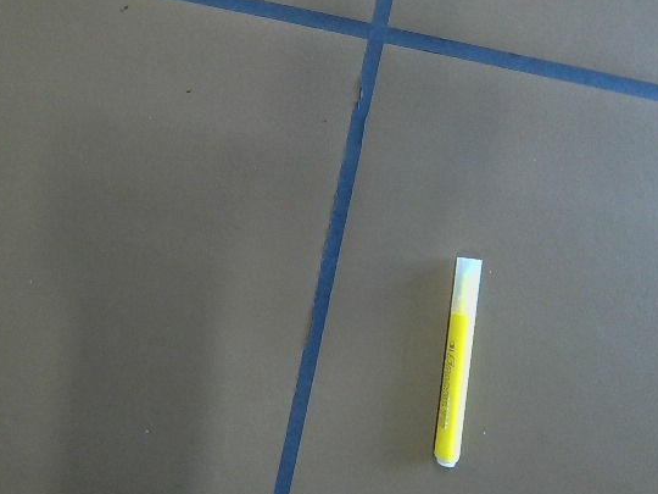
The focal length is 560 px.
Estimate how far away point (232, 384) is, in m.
0.361
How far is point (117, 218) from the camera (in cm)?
35.7
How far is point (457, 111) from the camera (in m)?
0.358
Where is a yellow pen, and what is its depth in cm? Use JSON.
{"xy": [467, 267], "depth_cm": 35.7}
